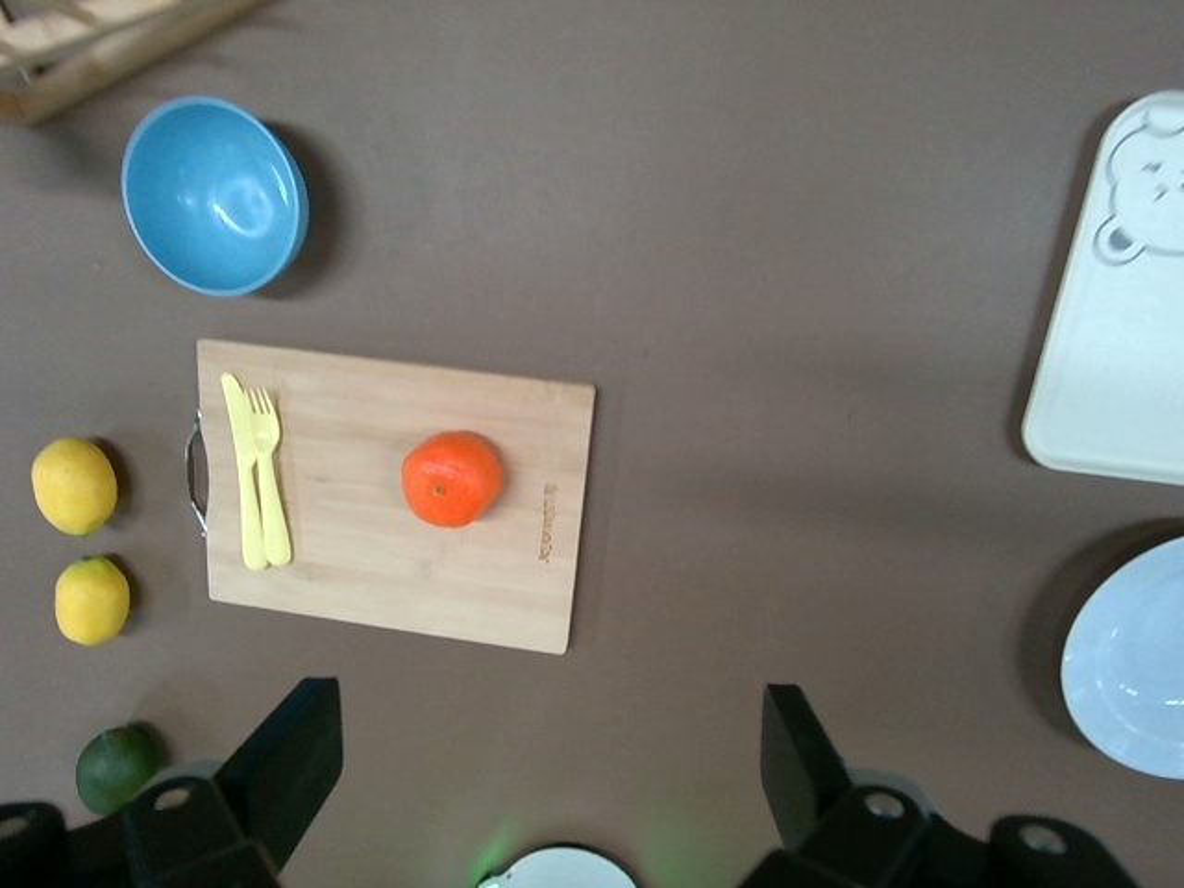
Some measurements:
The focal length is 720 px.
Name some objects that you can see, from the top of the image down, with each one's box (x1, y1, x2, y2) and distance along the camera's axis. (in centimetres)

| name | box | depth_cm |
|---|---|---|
| white plate | [1023, 91, 1184, 485] | 53.5 |
| blue bowl | [122, 96, 309, 296] | 54.7 |
| wooden cutting board | [198, 340, 594, 653] | 61.1 |
| yellow knife | [220, 374, 268, 570] | 62.0 |
| yellow fork | [246, 388, 292, 566] | 58.8 |
| yellow lemon | [31, 438, 118, 536] | 58.7 |
| white plate | [1062, 538, 1184, 779] | 57.4 |
| yellow lemon | [56, 557, 130, 646] | 61.9 |
| green lime | [76, 725, 161, 816] | 65.5 |

